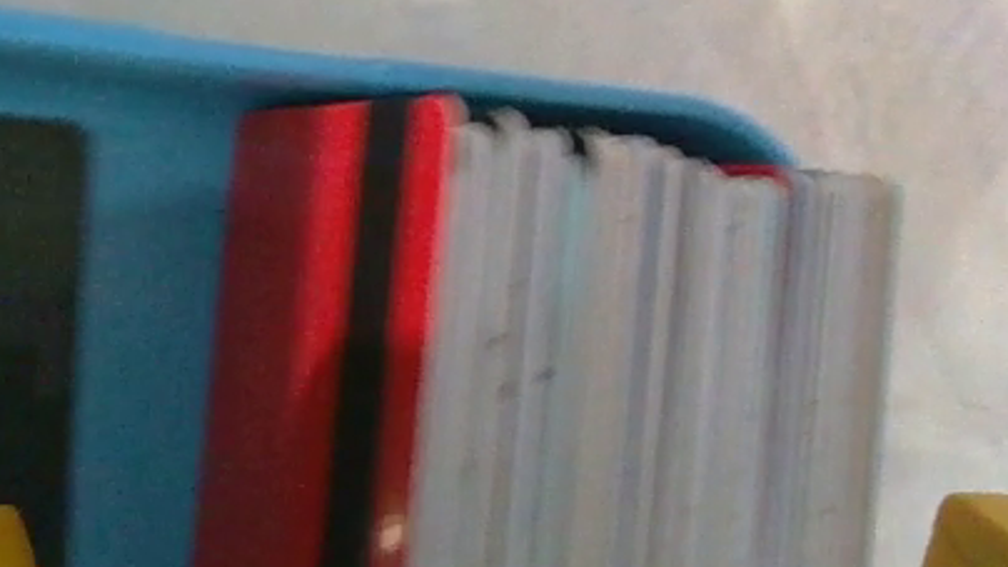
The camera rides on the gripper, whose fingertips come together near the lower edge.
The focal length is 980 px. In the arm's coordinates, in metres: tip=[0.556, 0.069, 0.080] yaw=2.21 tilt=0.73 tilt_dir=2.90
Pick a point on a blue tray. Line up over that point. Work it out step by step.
Blue tray: pixel (153, 310)
Going straight down, the gripper lands at: (472, 555)
Offset right in the picture ≈ -0.013 m
Offset up in the picture ≈ 0.019 m
Picture right, in the arm's axes = (cos(yaw), sin(yaw)) = (cos(2.21), sin(2.21)) = (-0.597, 0.803)
Picture up, in the arm's axes = (-sin(yaw), cos(yaw)) = (-0.803, -0.597)
Move = offset right × picture right + offset up × picture up = -0.013 × (-0.597, 0.803) + 0.019 × (-0.803, -0.597) = (-0.007, -0.022) m
Target = tip + move = (0.556, 0.069) + (-0.007, -0.022) = (0.549, 0.047) m
Distance to move = √((-0.007)² + (-0.022)²) = 0.023 m
Lined up before the move (within 0.02 m)? 0.023 ≥ 0.02, so no
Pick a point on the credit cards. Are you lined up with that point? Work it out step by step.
Credit cards: pixel (637, 438)
Going straight down, the gripper lands at: (472, 555)
Offset right in the picture ≈ 0.022 m
Offset up in the picture ≈ 0.007 m
Picture right, in the arm's axes = (cos(yaw), sin(yaw)) = (cos(2.21), sin(2.21)) = (-0.597, 0.803)
Picture up, in the arm's axes = (-sin(yaw), cos(yaw)) = (-0.803, -0.597)
Move = offset right × picture right + offset up × picture up = 0.022 × (-0.597, 0.803) + 0.007 × (-0.803, -0.597) = (-0.019, 0.013) m
Target = tip + move = (0.556, 0.069) + (-0.019, 0.013) = (0.537, 0.082) m
Distance to move = √((-0.019)² + 0.013²) = 0.023 m
Lined up (within 0.02 m)? 0.023 ≥ 0.02, so no
